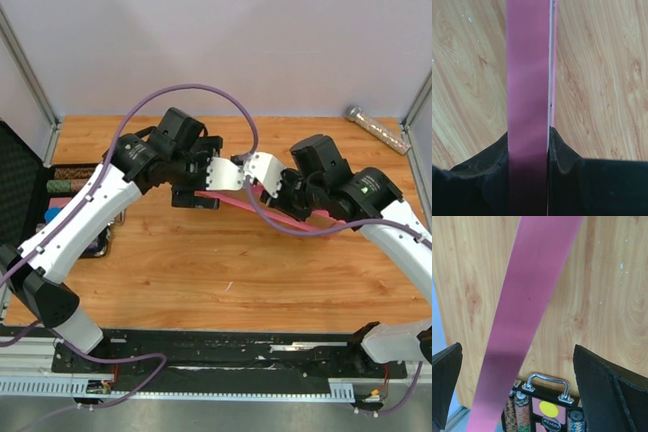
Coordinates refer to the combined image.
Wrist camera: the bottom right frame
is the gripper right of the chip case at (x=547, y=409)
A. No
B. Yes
A
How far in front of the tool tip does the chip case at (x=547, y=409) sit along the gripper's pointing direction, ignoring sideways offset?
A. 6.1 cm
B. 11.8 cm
A
